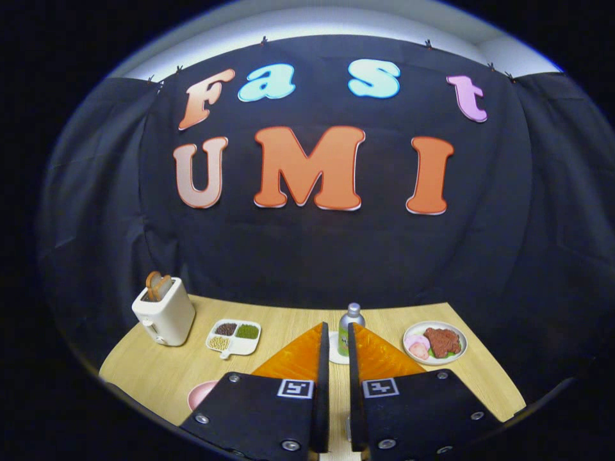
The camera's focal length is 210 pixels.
Measured from the camera, the small bottle near (353, 317) is 16 in away.
From where the picture was taken, the surface at (444, 329) is about 18 in away.
The surface at (219, 322) sits 23 in from the camera.
The surface at (478, 230) sits 23 in from the camera.
Along the camera's viewing axis, the surface at (330, 268) is 29 in out.
